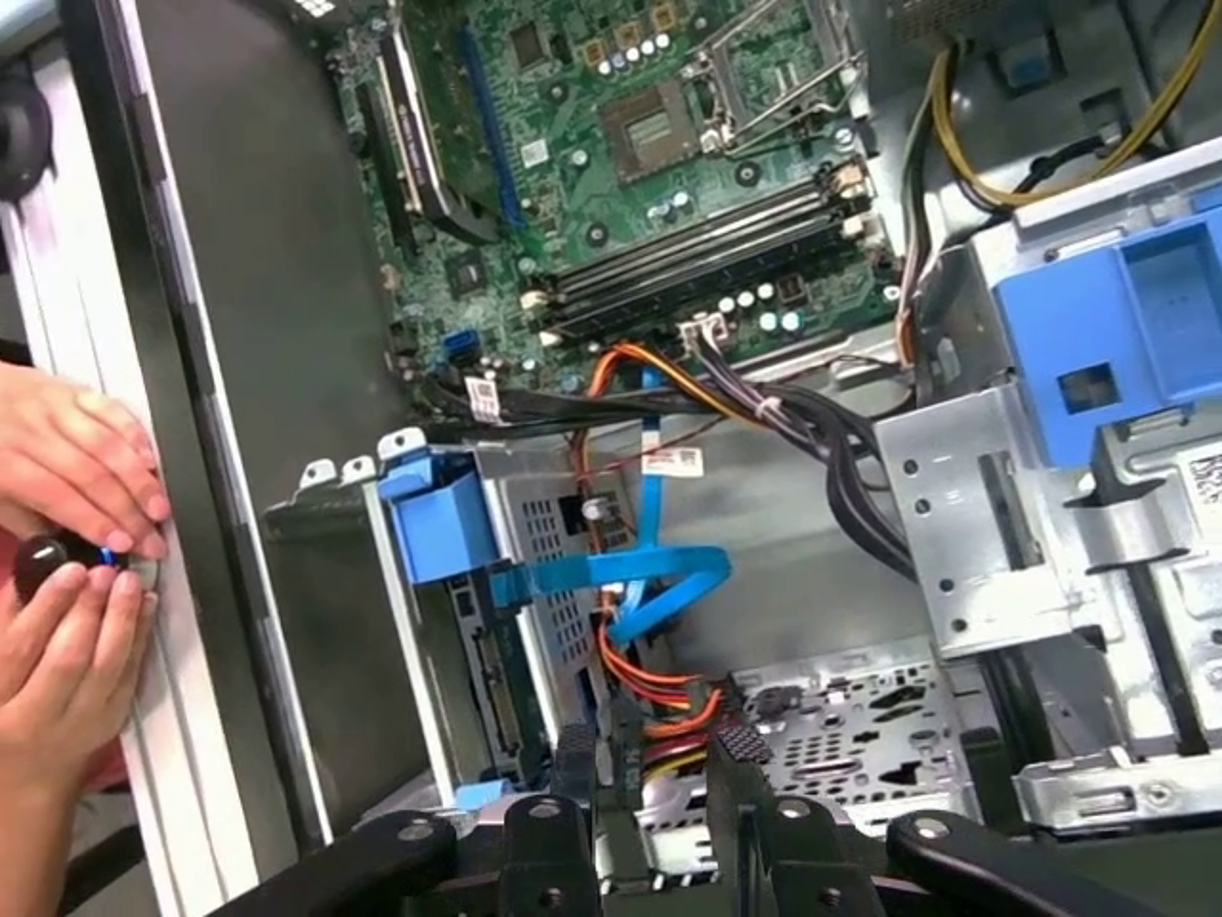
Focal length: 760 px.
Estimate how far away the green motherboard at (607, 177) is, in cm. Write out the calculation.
Real span ≈ 25.1 cm
Endpoints: (371, 214), (860, 138)
Span in the image = √((860 - 371)² + (214 - 138)²) = 495 px
Distance = focal length × real span / span in the image = 760 × 25.1 / 495 = 38.5 cm
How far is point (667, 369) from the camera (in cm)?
30.5
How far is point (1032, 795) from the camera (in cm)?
17.5
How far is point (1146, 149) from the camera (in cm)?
29.3
